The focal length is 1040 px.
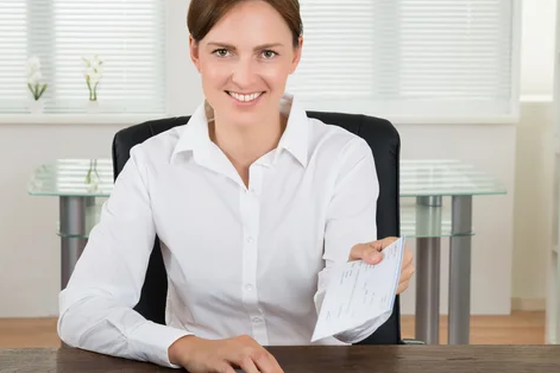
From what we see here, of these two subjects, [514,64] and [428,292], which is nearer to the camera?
[428,292]

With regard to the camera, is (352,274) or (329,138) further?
(329,138)

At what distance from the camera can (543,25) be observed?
15.9 ft

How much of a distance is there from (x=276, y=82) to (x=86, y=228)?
121cm

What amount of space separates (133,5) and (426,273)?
6.56ft

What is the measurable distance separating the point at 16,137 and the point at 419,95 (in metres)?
1.80

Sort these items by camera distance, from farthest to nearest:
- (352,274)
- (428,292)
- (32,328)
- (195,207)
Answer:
1. (32,328)
2. (428,292)
3. (195,207)
4. (352,274)

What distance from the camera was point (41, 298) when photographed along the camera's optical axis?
4621 mm

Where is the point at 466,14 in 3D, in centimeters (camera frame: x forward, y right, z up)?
(464, 83, 77)

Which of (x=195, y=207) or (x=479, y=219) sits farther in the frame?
(x=479, y=219)

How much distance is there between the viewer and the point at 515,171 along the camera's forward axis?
4772 millimetres

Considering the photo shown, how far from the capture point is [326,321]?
1448 mm

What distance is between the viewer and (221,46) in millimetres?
1876

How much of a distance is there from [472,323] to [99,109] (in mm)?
1904

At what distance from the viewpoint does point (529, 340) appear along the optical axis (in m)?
4.32

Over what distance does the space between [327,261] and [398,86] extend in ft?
9.31

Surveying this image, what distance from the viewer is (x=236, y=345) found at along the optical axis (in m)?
1.45

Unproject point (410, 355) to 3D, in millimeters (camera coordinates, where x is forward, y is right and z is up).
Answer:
(1547, 194, -252)

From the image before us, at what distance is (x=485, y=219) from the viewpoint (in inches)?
184

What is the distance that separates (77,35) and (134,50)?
0.26 meters

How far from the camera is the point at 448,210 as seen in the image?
3.14m

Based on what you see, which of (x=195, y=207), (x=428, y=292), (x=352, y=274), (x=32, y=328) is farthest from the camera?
(x=32, y=328)

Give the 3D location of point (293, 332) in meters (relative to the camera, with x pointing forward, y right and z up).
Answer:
(2.00, 0.03, -0.28)
